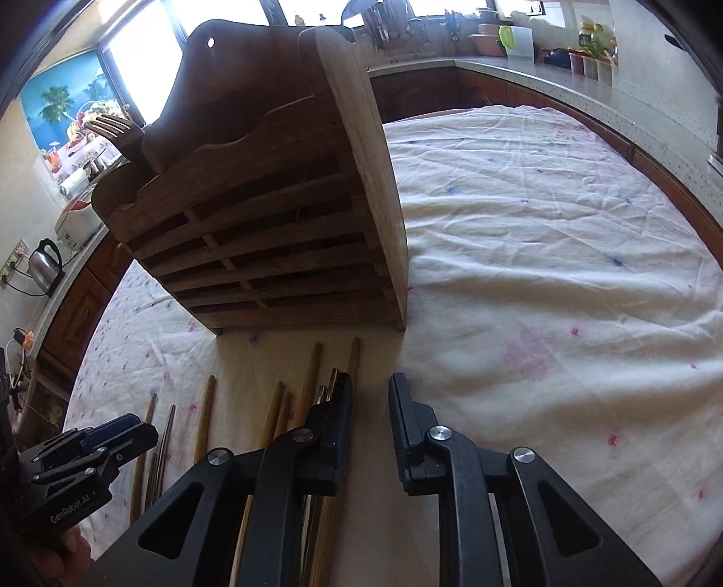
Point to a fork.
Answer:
[109, 124]

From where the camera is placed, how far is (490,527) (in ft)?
0.143

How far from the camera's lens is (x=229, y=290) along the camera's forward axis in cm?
13.7

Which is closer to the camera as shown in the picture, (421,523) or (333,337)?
(421,523)

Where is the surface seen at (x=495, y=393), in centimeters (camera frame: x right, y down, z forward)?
(5.7, 3.7, 11.2)

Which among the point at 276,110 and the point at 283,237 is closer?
the point at 276,110

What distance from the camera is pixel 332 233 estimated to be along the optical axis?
9.9 cm

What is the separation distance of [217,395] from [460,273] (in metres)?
0.166

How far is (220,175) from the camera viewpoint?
0.260 ft

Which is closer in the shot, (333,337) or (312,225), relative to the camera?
(312,225)

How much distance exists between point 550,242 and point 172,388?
0.284 metres

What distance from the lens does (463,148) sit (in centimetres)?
25.3

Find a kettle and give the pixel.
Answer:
(45, 267)

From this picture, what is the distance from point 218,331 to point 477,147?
0.307m

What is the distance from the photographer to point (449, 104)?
87.6 centimetres

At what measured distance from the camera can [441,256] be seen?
16.9 cm

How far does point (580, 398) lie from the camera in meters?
0.095

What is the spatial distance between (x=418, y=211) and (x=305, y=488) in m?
0.193

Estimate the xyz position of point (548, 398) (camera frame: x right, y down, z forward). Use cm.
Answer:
(8.2, 4.0, 10.2)
